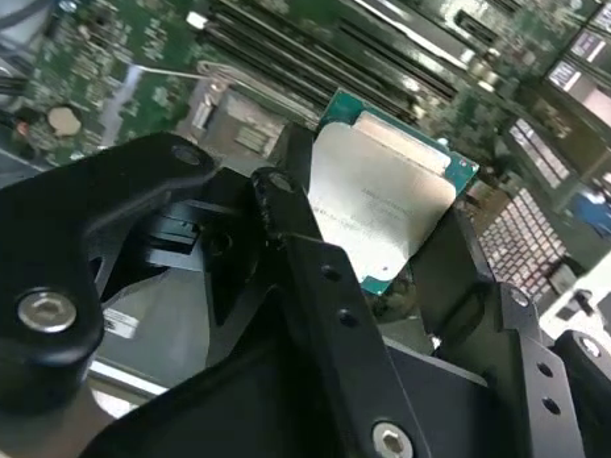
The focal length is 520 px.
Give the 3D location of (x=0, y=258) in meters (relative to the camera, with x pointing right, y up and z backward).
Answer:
(-0.038, -0.004, -0.067)

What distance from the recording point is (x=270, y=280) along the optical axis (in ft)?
0.296

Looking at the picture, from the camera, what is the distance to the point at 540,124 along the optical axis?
0.285 m

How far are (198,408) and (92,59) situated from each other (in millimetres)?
329

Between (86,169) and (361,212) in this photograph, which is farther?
(361,212)

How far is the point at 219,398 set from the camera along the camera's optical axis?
0.067m

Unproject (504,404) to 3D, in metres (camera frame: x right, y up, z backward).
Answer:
(0.033, -0.029, -0.084)

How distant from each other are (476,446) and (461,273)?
60 mm

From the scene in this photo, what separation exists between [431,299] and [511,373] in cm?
5.1

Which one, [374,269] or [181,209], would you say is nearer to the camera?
[181,209]

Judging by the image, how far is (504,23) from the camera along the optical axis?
31.2 cm

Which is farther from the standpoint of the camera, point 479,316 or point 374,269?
point 374,269

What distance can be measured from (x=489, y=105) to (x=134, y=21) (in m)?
0.235

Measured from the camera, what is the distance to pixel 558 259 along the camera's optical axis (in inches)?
9.99

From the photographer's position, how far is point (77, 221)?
7.9 centimetres

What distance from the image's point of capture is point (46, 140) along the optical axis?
1.216 feet

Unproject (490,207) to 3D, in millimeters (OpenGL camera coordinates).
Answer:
(127, 15, -350)

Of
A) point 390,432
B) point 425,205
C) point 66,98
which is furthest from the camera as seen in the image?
point 66,98

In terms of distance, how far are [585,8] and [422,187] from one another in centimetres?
24.8

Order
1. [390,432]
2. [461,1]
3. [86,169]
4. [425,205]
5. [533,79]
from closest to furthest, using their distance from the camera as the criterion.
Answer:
1. [390,432]
2. [86,169]
3. [425,205]
4. [461,1]
5. [533,79]

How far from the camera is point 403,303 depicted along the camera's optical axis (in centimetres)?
39.9

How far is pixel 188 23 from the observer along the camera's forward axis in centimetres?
32.4

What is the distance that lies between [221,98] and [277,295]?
279 millimetres
